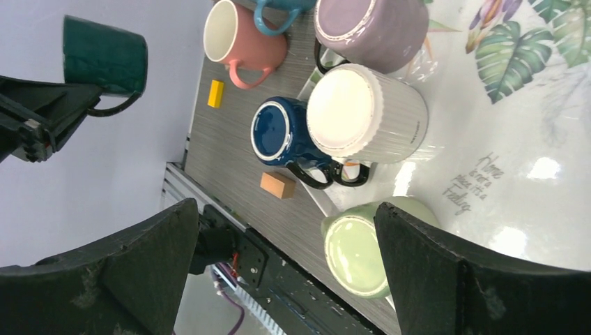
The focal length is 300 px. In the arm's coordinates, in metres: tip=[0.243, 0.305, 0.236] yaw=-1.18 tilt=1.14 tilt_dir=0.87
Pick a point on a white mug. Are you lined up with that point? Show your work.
White mug: pixel (368, 116)
Spot straight below the gripper: (436, 199)
Gap right in the picture ≈ -0.018 m
Gap up in the picture ≈ 0.068 m
Picture right, in the arm's axes = (cos(yaw), sin(yaw)) = (cos(-1.18), sin(-1.18)) = (0.381, -0.925)
Picture up, in the arm's axes = (-sin(yaw), cos(yaw)) = (0.925, 0.381)
Move = gap right * picture right + gap up * picture up = -0.018 * (0.381, -0.925) + 0.068 * (0.925, 0.381) = (0.056, 0.043) m
New position = tip + move = (0.243, 0.305) + (0.056, 0.043) = (0.299, 0.348) m
Length of the move = sqrt(0.056^2 + 0.043^2) = 0.071 m
Lined up (within 0.02 m)? 0.071 >= 0.02, so no
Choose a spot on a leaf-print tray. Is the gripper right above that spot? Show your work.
Leaf-print tray: pixel (497, 169)
Spot straight below the gripper: (436, 199)
Gap right in the picture ≈ 0.055 m
Gap up in the picture ≈ 0.027 m
Picture right, in the arm's axes = (cos(yaw), sin(yaw)) = (cos(-1.18), sin(-1.18)) = (0.381, -0.925)
Picture up, in the arm's axes = (-sin(yaw), cos(yaw)) = (0.925, 0.381)
Move = gap right * picture right + gap up * picture up = 0.055 * (0.381, -0.925) + 0.027 * (0.925, 0.381) = (0.046, -0.041) m
New position = tip + move = (0.243, 0.305) + (0.046, -0.041) = (0.289, 0.264) m
Length of the move = sqrt(0.046^2 + (-0.041)^2) = 0.062 m
Lined up (within 0.02 m)? 0.062 >= 0.02, so no
